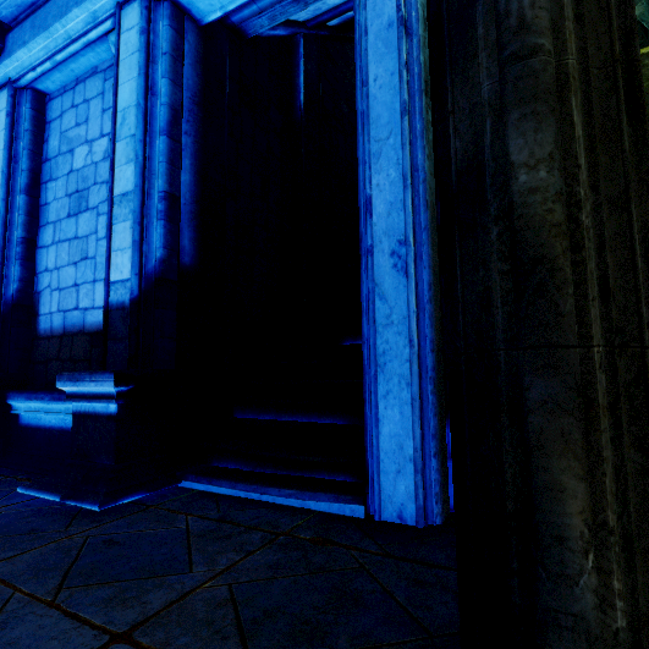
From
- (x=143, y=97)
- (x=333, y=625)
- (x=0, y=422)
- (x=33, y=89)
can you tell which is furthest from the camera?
(x=33, y=89)

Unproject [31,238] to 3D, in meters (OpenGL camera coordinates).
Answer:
(-4.35, 1.27, -6.17)

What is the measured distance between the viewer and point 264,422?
4.58 m

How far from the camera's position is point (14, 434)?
5.69 metres

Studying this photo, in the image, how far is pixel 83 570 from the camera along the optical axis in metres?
2.48

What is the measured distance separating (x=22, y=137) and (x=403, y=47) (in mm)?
5994

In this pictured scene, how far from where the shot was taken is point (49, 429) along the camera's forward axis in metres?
5.26

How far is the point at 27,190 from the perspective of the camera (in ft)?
20.3

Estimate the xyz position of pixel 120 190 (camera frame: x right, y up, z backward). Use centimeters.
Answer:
(-229, 152, -462)

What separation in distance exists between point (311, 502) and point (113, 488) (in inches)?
73.1

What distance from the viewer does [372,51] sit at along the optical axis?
3435 millimetres

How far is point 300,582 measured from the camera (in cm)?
220

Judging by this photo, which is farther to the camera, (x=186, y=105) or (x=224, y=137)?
(x=224, y=137)

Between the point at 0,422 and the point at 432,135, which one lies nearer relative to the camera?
the point at 432,135

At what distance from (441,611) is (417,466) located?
1092 millimetres

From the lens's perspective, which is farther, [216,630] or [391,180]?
[391,180]

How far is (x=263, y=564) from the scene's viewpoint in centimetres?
243

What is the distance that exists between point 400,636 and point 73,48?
7301mm

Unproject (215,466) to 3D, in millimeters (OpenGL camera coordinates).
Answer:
(-1177, -1571, -4403)

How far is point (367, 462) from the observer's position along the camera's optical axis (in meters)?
3.22

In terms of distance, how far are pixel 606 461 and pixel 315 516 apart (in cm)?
253

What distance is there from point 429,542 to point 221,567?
1.35m

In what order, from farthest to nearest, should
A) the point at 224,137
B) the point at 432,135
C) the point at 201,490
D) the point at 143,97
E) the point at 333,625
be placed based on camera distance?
1. the point at 224,137
2. the point at 143,97
3. the point at 201,490
4. the point at 432,135
5. the point at 333,625
